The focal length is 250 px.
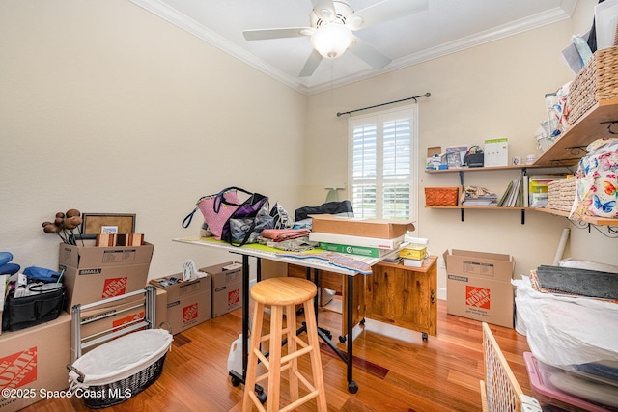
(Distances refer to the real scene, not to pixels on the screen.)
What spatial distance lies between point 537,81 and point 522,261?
1.77 meters

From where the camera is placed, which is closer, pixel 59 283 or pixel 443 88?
pixel 59 283

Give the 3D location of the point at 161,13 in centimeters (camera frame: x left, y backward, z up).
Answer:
(136, -235, 178)

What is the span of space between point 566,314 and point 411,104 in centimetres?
279

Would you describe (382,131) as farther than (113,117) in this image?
Yes

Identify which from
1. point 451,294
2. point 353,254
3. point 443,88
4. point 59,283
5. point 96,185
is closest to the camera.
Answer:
point 353,254

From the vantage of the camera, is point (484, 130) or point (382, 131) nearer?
point (484, 130)

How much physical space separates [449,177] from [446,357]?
188 centimetres

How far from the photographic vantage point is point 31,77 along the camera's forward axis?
172 cm

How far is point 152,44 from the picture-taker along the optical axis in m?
2.32

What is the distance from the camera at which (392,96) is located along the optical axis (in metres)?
3.29

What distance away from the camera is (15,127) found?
1671 millimetres

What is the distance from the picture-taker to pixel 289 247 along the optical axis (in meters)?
1.38

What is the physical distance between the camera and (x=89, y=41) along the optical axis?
196 centimetres

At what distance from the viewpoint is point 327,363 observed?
1.79 meters

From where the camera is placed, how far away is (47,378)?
4.81 ft

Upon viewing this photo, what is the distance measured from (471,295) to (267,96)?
11.0 ft

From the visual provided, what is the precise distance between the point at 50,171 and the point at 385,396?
268 cm

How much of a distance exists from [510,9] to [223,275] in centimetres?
372

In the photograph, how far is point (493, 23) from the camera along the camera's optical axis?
2.53m

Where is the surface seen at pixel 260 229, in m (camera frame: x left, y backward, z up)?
(0.31, -1.63, -0.15)

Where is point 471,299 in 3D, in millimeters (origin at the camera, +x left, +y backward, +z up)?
(-1548, -2410, -891)

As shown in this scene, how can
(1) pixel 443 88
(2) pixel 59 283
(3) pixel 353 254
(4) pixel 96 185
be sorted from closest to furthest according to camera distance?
(3) pixel 353 254 → (2) pixel 59 283 → (4) pixel 96 185 → (1) pixel 443 88
